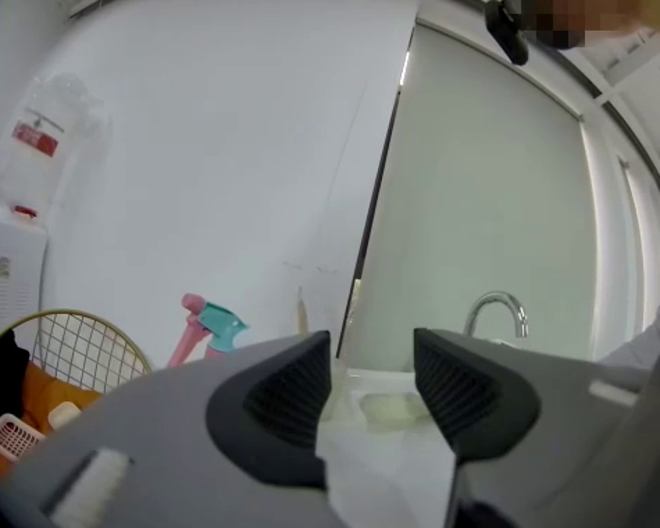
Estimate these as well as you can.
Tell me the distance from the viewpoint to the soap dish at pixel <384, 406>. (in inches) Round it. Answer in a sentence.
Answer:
I'd estimate 14in.
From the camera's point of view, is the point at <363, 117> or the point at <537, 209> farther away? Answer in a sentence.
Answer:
I think the point at <537, 209>.
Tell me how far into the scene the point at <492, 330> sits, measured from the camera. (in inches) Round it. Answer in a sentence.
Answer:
Its depth is about 24in.
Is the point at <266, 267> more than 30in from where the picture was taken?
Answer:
No.
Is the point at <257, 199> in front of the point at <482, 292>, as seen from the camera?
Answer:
Yes.
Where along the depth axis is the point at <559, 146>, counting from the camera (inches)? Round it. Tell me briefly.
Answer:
26in or so.
